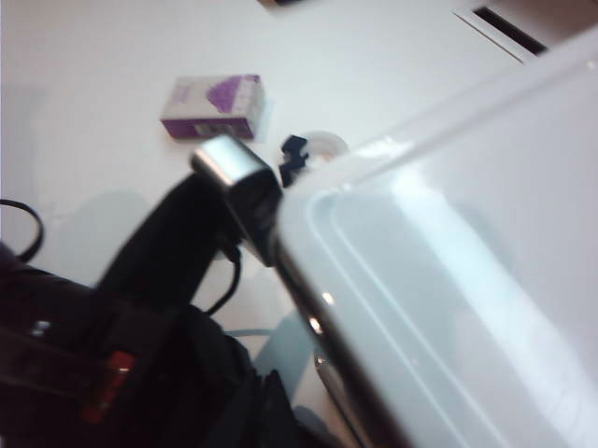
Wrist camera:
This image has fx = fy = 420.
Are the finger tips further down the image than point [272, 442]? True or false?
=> False
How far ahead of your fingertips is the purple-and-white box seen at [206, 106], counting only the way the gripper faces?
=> Around 27.9 cm
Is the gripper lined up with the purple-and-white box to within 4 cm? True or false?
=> False
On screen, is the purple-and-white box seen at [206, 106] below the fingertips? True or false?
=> False
